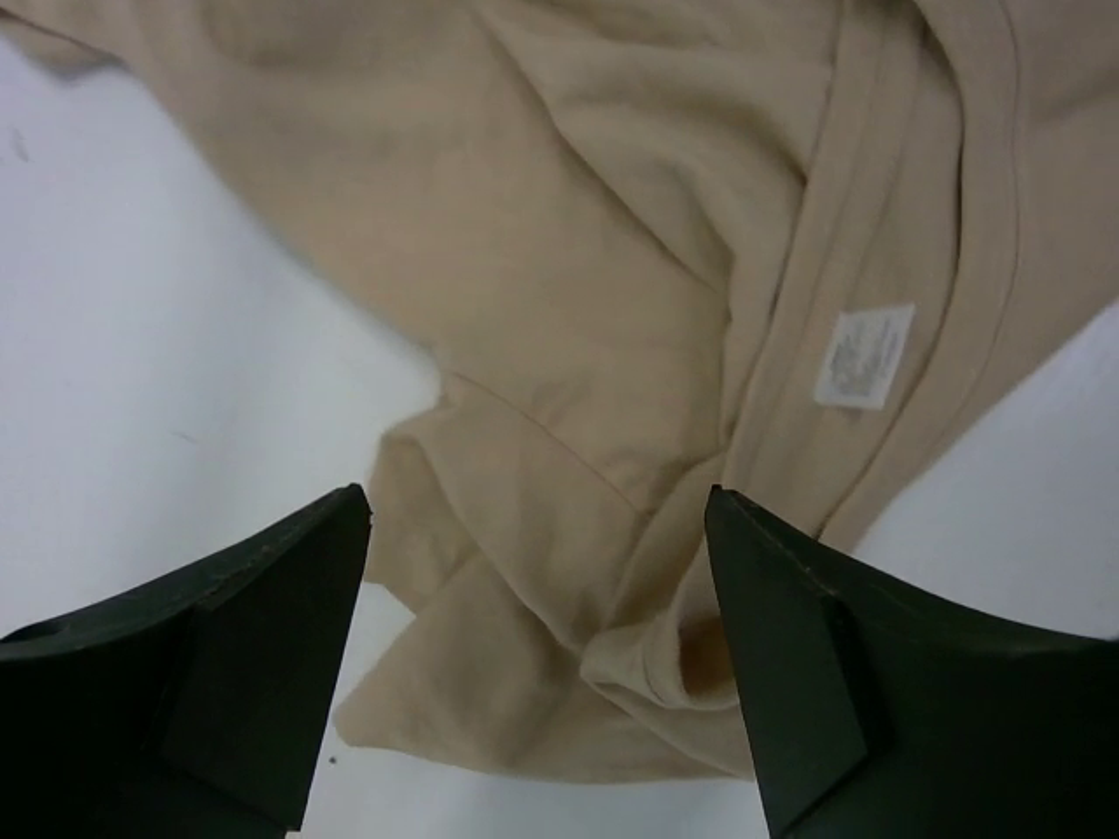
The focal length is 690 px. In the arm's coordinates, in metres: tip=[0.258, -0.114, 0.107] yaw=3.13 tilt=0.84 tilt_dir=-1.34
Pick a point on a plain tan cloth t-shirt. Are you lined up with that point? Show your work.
Plain tan cloth t-shirt: at (623, 208)
Spot straight below the gripper: (618, 454)
Offset right in the image ≈ 0.002 m
Offset up in the image ≈ 0.084 m
Image right, in the arm's axes = (cos(yaw), sin(yaw)) = (cos(3.13), sin(3.13)) = (-1.000, 0.012)
Image up, in the arm's axes = (-sin(yaw), cos(yaw)) = (-0.012, -1.000)
Move = offset right · image right + offset up · image up = 0.002 · (-1.000, 0.012) + 0.084 · (-0.012, -1.000) = (-0.003, -0.084) m
Goal = tip + move = (0.258, -0.114) + (-0.003, -0.084) = (0.255, -0.198) m
Length of the move = √((-0.003)² + (-0.084)²) = 0.084 m
Lined up (within 0.02 m)? 0.084 ≥ 0.02, so no
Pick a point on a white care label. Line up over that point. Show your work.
White care label: at (868, 341)
Spot straight below the gripper: (618, 454)
Offset right in the image ≈ 0.082 m
Offset up in the image ≈ 0.038 m
Image right, in the arm's axes = (cos(yaw), sin(yaw)) = (cos(3.13), sin(3.13)) = (-1.000, 0.012)
Image up, in the arm's axes = (-sin(yaw), cos(yaw)) = (-0.012, -1.000)
Move = offset right · image right + offset up · image up = 0.082 · (-1.000, 0.012) + 0.038 · (-0.012, -1.000) = (-0.082, -0.037) m
Goal = tip + move = (0.258, -0.114) + (-0.082, -0.037) = (0.176, -0.151) m
Length of the move = √((-0.082)² + (-0.037)²) = 0.090 m
Lined up to begin with (within 0.02 m)? 0.090 ≥ 0.02, so no
